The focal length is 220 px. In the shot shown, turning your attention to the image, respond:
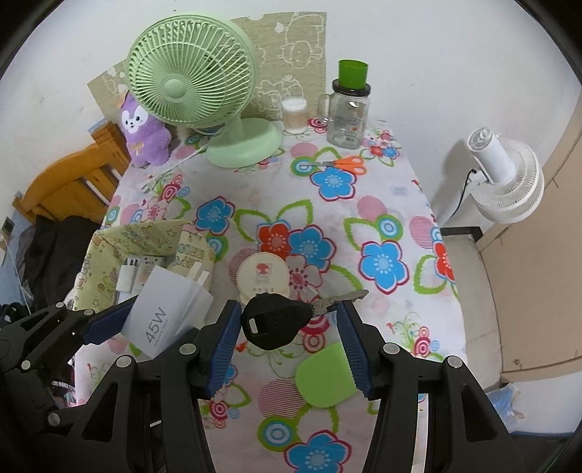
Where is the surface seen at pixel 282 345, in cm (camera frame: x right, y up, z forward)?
(-0.4, -5.4, 11.8)

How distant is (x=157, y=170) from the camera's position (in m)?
0.460

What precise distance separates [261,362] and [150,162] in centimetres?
51.5

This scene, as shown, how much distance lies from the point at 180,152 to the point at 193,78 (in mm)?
303

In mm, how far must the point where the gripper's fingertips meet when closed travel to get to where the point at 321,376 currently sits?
173

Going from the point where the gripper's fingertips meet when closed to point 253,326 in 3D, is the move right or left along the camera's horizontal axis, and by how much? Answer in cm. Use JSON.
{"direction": "left", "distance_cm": 2.1}

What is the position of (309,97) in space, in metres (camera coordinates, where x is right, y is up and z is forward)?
(0.048, 0.366, 0.449)

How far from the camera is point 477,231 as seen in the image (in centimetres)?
104.3

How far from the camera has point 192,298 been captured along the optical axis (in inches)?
4.80

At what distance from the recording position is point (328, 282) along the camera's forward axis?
307 millimetres

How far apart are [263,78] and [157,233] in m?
0.408

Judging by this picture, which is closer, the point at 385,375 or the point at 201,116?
the point at 385,375

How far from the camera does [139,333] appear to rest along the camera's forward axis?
110mm

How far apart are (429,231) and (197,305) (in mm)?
368

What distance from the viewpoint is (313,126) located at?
480 millimetres

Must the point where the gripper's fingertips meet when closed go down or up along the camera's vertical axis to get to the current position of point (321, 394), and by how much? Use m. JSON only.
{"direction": "down", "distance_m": 0.144}

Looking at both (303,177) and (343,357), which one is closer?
(343,357)

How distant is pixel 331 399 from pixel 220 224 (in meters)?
0.314

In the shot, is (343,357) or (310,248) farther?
(310,248)

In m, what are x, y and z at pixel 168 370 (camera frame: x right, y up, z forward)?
(-0.042, -0.043, 0.062)

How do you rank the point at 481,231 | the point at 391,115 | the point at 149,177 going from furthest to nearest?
the point at 481,231
the point at 391,115
the point at 149,177

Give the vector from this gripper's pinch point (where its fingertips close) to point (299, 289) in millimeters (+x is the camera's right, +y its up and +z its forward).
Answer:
(14, -19, 177)

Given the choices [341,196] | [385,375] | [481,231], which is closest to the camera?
[385,375]

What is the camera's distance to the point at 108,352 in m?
0.268

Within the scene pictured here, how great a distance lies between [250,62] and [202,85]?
0.070 meters

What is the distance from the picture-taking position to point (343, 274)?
0.311 meters

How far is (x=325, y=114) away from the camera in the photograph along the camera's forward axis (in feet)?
1.332
